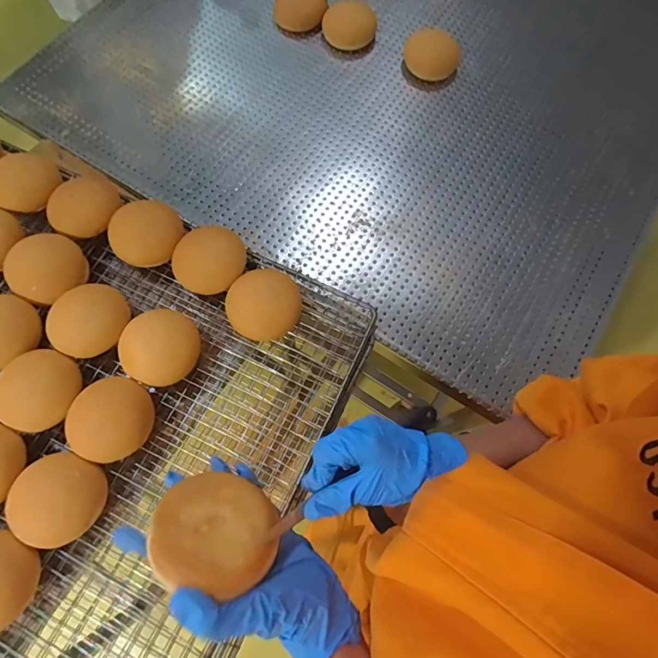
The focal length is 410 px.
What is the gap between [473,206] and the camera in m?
0.671

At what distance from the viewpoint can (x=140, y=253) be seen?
0.565 metres

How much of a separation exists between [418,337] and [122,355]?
1.282 feet

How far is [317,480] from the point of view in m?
0.337

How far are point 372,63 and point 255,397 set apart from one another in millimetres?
664

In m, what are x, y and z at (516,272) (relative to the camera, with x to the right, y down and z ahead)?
(0.284, -0.086, 0.626)

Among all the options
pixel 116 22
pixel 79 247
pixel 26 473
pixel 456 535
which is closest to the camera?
pixel 456 535

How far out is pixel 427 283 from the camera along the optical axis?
0.627 metres

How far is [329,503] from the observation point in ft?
1.092

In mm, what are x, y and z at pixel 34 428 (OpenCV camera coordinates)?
(-351, 119, 493)

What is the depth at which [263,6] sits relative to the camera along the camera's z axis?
823 mm

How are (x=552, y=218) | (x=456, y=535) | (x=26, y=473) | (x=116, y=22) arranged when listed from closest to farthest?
(x=456, y=535), (x=26, y=473), (x=552, y=218), (x=116, y=22)

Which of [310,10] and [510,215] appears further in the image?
[310,10]

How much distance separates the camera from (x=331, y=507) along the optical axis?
0.332m

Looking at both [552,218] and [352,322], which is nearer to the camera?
[352,322]

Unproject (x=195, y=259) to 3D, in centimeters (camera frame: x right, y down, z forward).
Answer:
(-18.2, -9.5, 56.2)

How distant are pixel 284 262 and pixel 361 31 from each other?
499 mm

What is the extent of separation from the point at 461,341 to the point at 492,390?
3.10 inches

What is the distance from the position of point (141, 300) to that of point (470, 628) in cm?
53.9

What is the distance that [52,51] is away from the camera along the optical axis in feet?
2.522

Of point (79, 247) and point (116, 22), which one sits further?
point (116, 22)

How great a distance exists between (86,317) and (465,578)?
20.44 inches

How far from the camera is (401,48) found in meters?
0.787
